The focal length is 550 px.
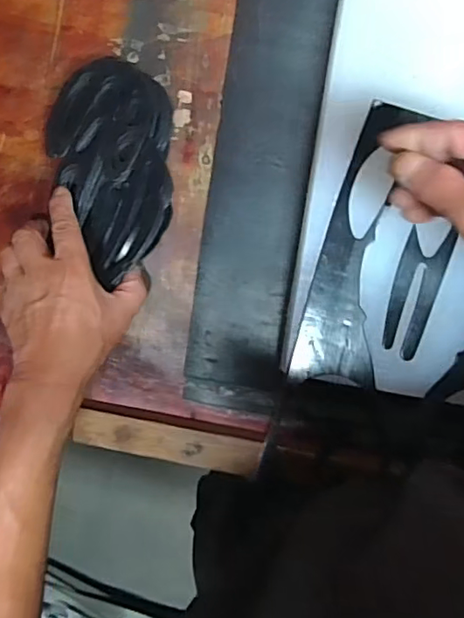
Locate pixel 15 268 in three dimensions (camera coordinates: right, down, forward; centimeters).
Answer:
(-17.9, -3.4, 43.9)

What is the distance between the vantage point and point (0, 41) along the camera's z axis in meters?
0.473

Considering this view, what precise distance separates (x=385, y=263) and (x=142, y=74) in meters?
0.270

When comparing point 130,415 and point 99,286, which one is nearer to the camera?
point 99,286

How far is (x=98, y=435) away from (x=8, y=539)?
14.1 cm

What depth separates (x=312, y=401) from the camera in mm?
515

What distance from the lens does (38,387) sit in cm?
40.3

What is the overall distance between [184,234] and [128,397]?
0.164 m

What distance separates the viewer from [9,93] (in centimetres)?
48.2

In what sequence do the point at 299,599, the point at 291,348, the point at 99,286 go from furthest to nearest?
the point at 291,348 → the point at 99,286 → the point at 299,599

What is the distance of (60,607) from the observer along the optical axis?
1.321 meters

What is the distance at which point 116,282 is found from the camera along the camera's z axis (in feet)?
1.557

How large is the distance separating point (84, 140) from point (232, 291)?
7.64 inches

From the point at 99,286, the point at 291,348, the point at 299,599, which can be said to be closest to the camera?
the point at 299,599

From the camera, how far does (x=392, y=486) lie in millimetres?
396

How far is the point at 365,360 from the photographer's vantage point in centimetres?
48.9

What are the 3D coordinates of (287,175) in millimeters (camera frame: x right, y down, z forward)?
(50, -124, 494)

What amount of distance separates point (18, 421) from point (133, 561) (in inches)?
46.10

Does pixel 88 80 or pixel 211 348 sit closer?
pixel 88 80

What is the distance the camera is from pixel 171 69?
0.480 m

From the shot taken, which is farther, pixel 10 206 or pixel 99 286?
pixel 10 206

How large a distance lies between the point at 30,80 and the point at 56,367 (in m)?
0.276

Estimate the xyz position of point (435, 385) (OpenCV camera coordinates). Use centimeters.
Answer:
(16.8, 6.0, 49.1)
